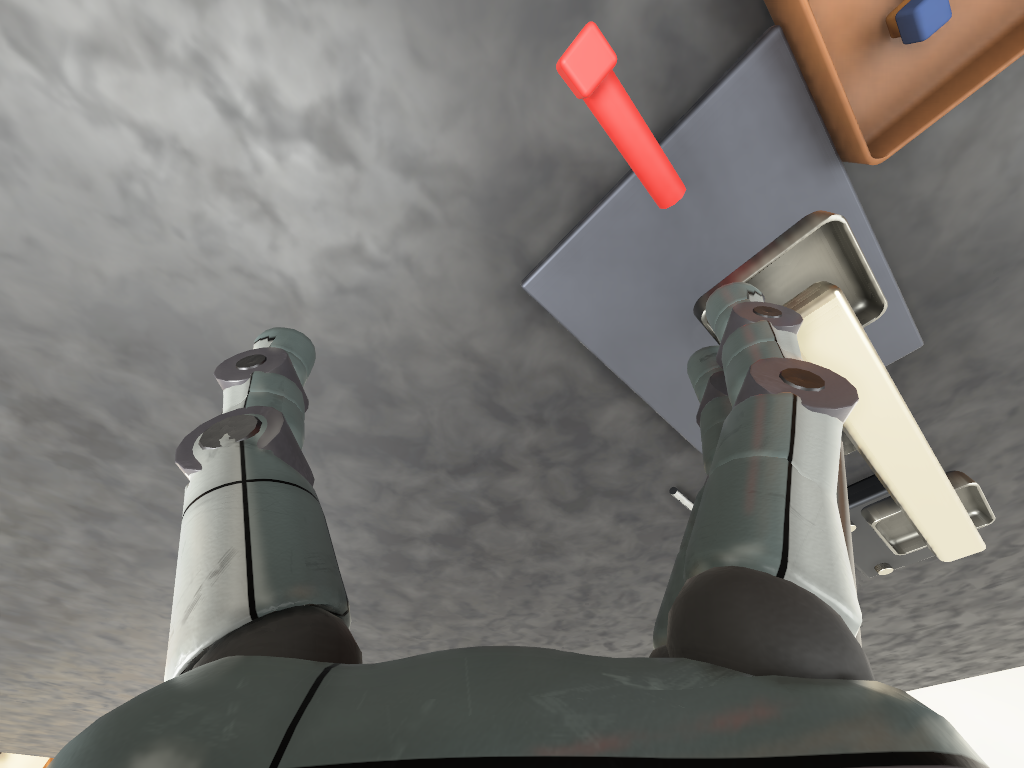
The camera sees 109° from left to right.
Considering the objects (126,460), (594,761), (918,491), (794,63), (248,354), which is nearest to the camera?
(594,761)

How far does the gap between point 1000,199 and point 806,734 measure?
1.240 ft

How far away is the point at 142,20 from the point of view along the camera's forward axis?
17.8cm

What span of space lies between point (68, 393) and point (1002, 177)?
0.692m

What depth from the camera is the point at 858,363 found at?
122mm

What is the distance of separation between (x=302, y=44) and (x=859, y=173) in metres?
0.320

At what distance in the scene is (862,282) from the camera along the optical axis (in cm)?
12.6

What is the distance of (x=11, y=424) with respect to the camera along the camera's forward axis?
1.073ft

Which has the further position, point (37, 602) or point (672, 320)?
point (37, 602)

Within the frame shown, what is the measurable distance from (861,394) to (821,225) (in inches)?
2.45

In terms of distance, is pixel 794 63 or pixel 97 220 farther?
pixel 97 220

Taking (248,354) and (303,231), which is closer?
(248,354)

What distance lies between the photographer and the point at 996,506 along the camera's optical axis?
16.35 inches

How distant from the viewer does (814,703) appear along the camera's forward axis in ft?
0.094

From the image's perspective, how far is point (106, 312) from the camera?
266mm

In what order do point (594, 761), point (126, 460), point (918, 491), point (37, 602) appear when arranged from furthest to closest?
point (37, 602) > point (126, 460) > point (918, 491) > point (594, 761)

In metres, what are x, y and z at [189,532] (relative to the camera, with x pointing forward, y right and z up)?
(0.059, -0.053, -0.024)

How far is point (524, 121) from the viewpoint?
203 millimetres

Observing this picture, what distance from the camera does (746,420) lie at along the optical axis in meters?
0.064

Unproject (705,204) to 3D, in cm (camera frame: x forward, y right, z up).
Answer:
(22.0, 11.7, 10.8)

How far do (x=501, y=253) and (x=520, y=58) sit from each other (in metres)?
0.099

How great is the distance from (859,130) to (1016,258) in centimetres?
18.7

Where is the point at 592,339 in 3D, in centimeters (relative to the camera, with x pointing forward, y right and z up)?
(27.2, 6.0, 3.3)
